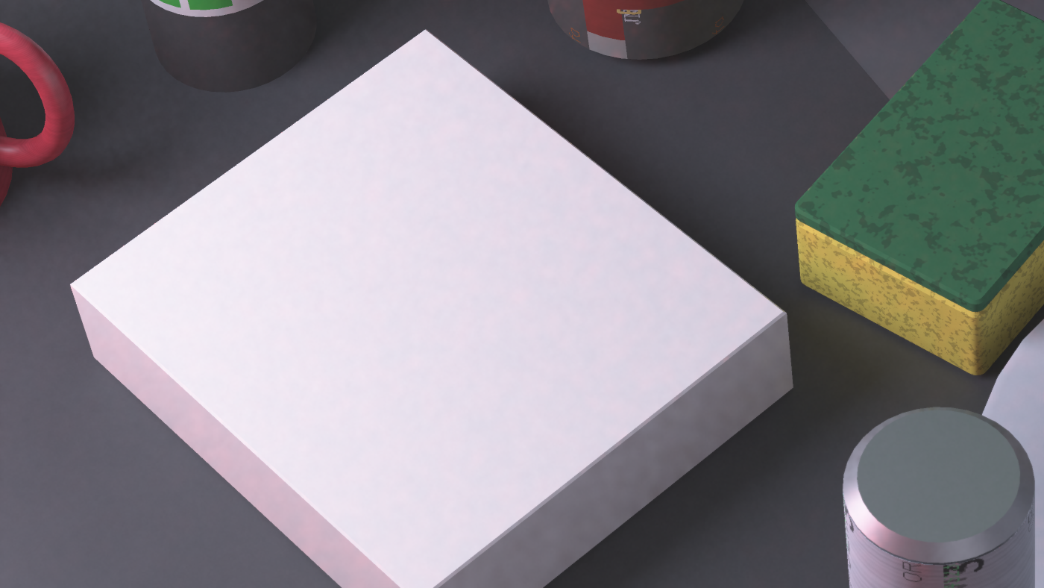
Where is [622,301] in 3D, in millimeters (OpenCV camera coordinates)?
(32, 2, 1185)

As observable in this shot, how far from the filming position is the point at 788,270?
4.061 ft

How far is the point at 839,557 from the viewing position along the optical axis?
3.818 ft

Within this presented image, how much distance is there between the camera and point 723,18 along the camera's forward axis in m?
1.30

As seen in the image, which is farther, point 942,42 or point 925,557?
point 942,42

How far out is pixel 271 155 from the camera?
4.068 feet

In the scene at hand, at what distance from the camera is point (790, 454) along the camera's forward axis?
3.907 ft

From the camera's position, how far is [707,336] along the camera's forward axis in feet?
3.84

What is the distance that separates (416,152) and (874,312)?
0.533 ft

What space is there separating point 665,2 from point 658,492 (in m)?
0.19

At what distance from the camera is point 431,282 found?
1198mm

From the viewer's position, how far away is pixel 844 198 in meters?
1.20

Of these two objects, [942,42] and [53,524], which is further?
[942,42]

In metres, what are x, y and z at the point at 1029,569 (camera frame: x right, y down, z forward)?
(0.143, 0.078, 1.032)

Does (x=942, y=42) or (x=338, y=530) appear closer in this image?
(x=338, y=530)

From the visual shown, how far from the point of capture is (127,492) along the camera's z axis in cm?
121.0

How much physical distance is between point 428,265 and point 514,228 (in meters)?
0.03

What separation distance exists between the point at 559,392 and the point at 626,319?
0.114ft

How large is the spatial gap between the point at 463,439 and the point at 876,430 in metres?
0.17

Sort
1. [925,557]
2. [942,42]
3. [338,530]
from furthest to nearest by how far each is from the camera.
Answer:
1. [942,42]
2. [338,530]
3. [925,557]

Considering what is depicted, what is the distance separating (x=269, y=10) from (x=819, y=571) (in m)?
0.29

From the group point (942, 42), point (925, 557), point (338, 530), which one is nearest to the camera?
point (925, 557)

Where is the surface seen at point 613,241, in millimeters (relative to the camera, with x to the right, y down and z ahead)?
(30, -17, 1200)
